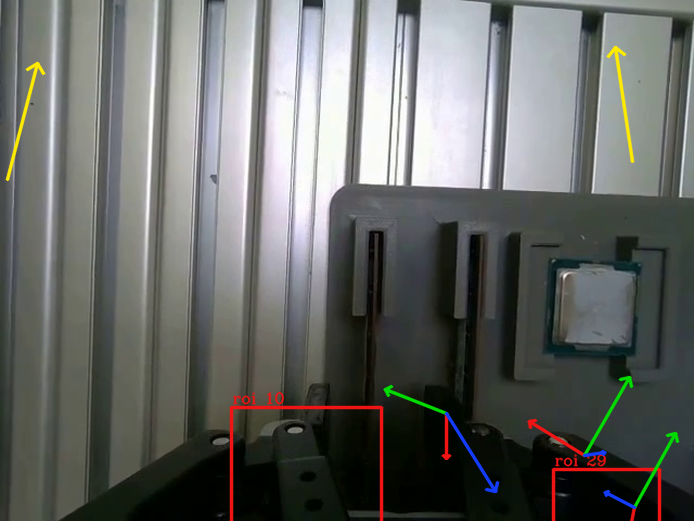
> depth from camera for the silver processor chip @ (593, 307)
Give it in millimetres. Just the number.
165
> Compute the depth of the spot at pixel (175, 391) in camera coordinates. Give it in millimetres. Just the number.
179
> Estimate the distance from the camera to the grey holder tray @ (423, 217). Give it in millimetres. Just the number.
172
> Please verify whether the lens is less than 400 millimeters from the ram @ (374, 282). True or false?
True.
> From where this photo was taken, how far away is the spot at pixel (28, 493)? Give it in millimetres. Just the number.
179
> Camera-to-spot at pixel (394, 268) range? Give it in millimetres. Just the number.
166
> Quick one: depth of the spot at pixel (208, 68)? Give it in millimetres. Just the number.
178
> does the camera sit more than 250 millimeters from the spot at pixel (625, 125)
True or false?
False.
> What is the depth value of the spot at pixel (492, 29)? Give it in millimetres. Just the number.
183
